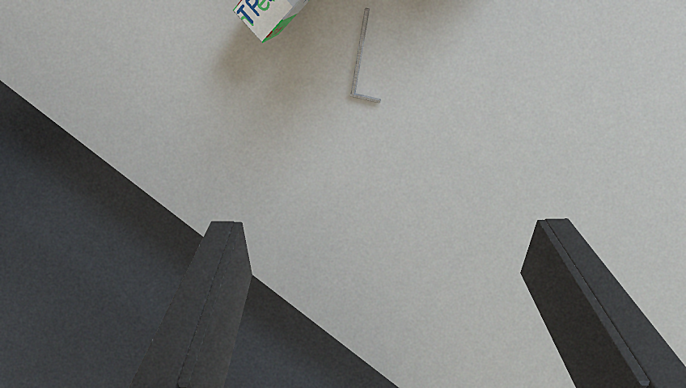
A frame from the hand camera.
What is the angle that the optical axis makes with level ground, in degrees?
56
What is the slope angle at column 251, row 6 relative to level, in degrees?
0
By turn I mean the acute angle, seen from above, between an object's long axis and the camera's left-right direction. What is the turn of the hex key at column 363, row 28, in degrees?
81
